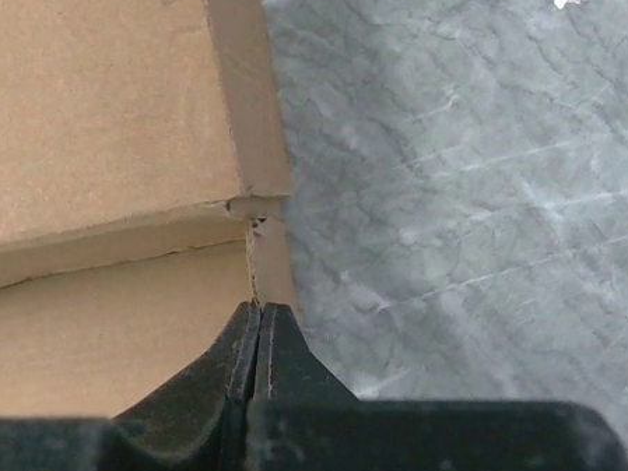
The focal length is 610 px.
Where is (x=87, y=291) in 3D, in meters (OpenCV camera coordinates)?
(-0.072, 0.018, 0.190)

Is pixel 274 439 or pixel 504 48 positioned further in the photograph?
pixel 504 48

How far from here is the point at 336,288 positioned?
187 millimetres

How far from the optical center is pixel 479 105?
17.9cm

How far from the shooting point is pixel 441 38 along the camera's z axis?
7.04 inches

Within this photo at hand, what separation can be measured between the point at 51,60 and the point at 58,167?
0.079ft

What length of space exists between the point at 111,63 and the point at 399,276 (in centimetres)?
10.0

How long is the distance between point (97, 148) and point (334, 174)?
0.242 ft

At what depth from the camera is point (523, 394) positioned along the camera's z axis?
0.182m

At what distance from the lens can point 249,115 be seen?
15.2cm

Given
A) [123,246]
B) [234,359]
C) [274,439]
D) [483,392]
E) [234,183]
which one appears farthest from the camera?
[483,392]

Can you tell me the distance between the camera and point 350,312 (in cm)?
18.7

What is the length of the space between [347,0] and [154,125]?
0.079 meters

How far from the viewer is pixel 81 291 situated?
19.0 centimetres

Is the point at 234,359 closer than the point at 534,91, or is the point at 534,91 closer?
the point at 234,359

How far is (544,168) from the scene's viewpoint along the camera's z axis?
0.178 meters

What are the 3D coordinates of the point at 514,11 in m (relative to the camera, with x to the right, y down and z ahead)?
(0.057, -0.064, 0.176)

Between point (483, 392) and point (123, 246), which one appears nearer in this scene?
point (123, 246)

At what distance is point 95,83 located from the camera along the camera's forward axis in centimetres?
13.6

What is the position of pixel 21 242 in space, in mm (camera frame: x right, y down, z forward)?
(-68, 2, 139)

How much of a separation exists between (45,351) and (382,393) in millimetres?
109

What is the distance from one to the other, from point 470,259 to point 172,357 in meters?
0.097

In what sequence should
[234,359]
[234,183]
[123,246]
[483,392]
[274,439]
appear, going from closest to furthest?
[274,439], [234,359], [234,183], [123,246], [483,392]
